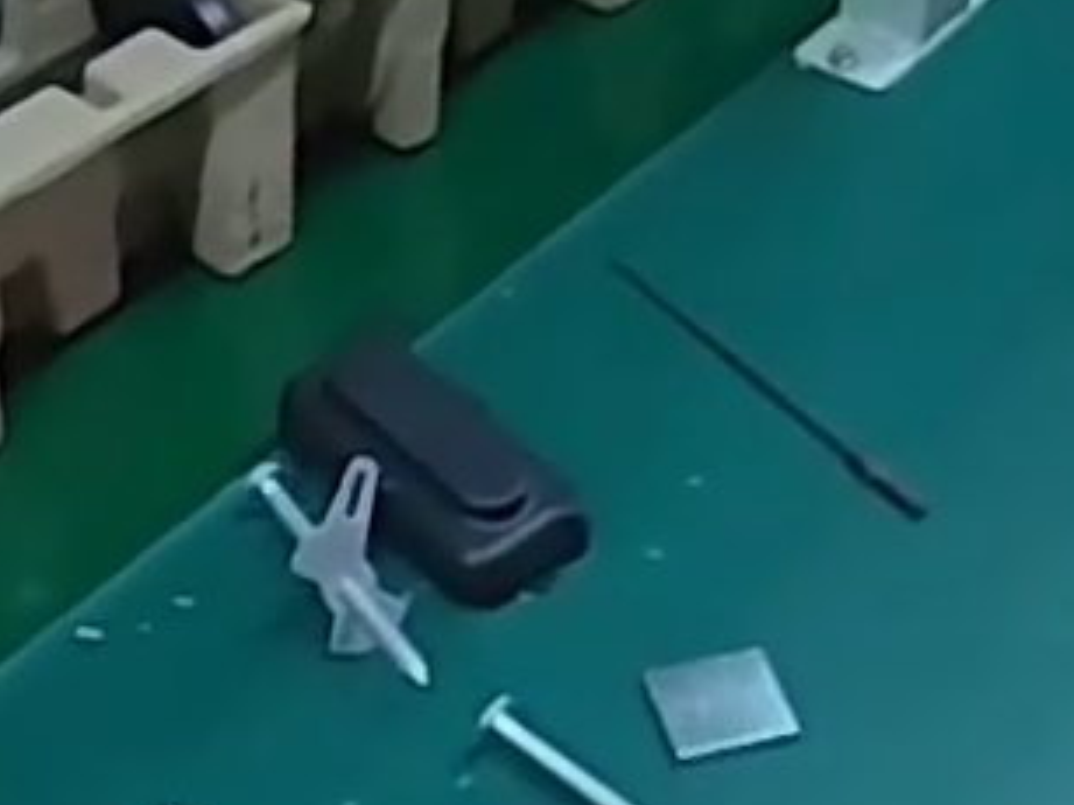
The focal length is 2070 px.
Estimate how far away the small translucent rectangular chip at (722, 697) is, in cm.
58.9
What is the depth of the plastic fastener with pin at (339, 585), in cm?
61.9
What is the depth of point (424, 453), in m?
0.642
